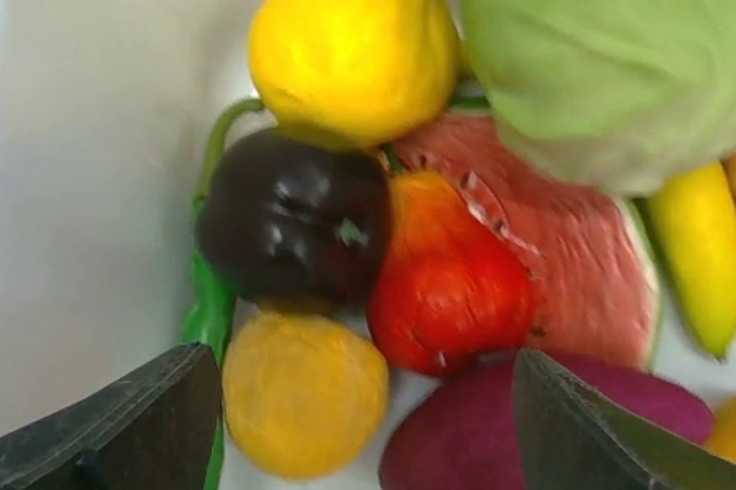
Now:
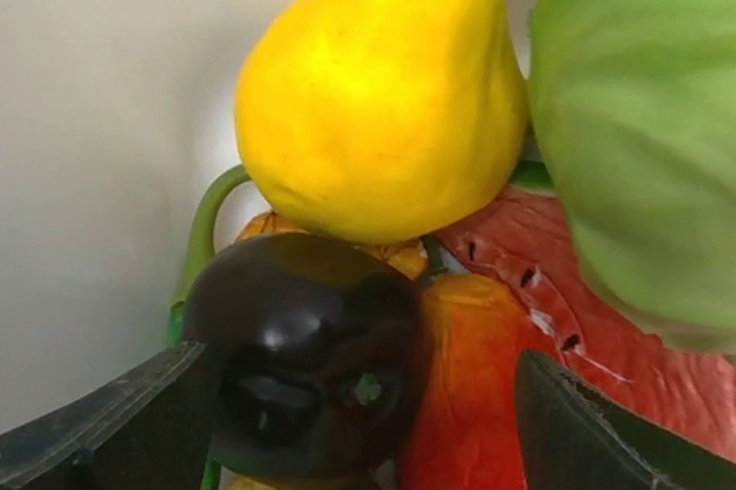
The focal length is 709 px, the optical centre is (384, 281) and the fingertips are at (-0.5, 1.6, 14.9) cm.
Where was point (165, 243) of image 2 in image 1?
[186, 161]
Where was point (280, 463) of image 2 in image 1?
[287, 279]
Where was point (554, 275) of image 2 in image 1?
[485, 176]
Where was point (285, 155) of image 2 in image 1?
[286, 67]
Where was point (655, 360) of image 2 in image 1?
[559, 231]
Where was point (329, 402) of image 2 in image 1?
[321, 234]
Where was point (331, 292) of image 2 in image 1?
[325, 153]
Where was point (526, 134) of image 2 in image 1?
[460, 71]
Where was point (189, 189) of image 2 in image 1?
[205, 122]
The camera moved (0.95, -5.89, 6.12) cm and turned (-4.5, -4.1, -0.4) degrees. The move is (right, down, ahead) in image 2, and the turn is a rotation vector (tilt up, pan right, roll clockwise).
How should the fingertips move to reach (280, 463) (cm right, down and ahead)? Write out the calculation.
Match in image 1: (287, 279)
Lens distortion: small
Corrected for the turn = (287, 279) rotated by (4.5, 4.1, 0.4) degrees = (338, 223)
Disparity in y = 223 − 463 = -240 px
Pixels from centre = 223 − 281 = -58 px
Depth = (focal length × move down − pixels from centre × move ahead) ÷ disparity = (709 × (-5.89) − (-58) × 6.12) ÷ (-240) = (-4176.01 − (-354.96)) ÷ (-240) = -3821.05 ÷ (-240) = 15.9 cm
Right of the camera = (x − centre x) × depth ÷ focal length = (280 − 384) × 15.9 ÷ 709 = -2.3 cm
Down from the camera = (y − centre y) × depth ÷ focal length = (463 − 281) × 15.9 ÷ 709 = 4.1 cm
Offset = (right, down, depth) − fingertips = (-2.3, 4.1, 15.9) − (-0.5, 1.6, 14.9) = (-1.8, 2.5, 1.0) cm
Between the fingers? no
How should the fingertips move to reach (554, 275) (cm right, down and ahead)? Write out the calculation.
Match in image 1: (485, 176)
Lens distortion: small
Corrected for the turn = (485, 176) rotated by (4.5, 4.1, 0.4) degrees = (540, 117)
Disparity in y = 117 − 275 = -158 px
Pixels from centre = 117 − 281 = -164 px
Depth = (focal length × move down − pixels from centre × move ahead) ÷ disparity = (709 × (-5.89) − (-164) × 6.12) ÷ (-158) = (-4176.01 − (-1003.68)) ÷ (-158) = -3172.33 ÷ (-158) = 20.1 cm
Right of the camera = (x − centre x) × depth ÷ focal length = (554 − 384) × 20.1 ÷ 709 = 4.8 cm
Down from the camera = (y − centre y) × depth ÷ focal length = (275 − 281) × 20.1 ÷ 709 = -0.2 cm
Offset = (right, down, depth) − fingertips = (4.8, -0.2, 20.1) − (-0.5, 1.6, 14.9) = (5.3, -1.8, 5.2) cm
Between the fingers? no
